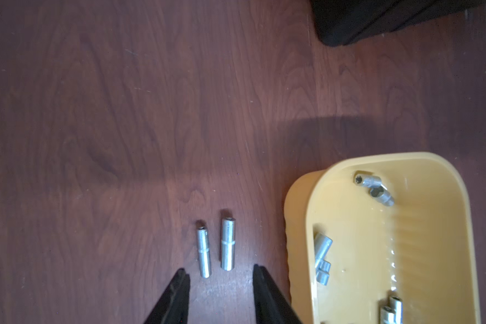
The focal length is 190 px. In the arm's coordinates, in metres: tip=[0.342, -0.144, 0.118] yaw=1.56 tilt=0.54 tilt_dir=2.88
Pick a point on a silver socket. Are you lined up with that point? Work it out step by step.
Silver socket: pixel (228, 222)
Going straight down, the gripper lands at: (210, 219)
Gap right in the image ≈ 0.018 m
Gap up in the image ≈ 0.000 m
Image right, in the arm's axes = (cos(yaw), sin(yaw)) = (cos(1.56), sin(1.56)) = (0.011, 1.000)
Image up, in the arm's axes = (-sin(yaw), cos(yaw)) = (-1.000, 0.011)
Move = gap right × image right + gap up × image up = 0.018 × (0.011, 1.000) + 0.000 × (-1.000, 0.011) = (0.000, 0.018) m
Goal = tip + move = (0.342, -0.144) + (0.000, 0.018) = (0.342, -0.126) m
Distance to move = √(0.000² + 0.018²) = 0.018 m
Lined up (within 0.02 m)? 0.018 < 0.02, so yes
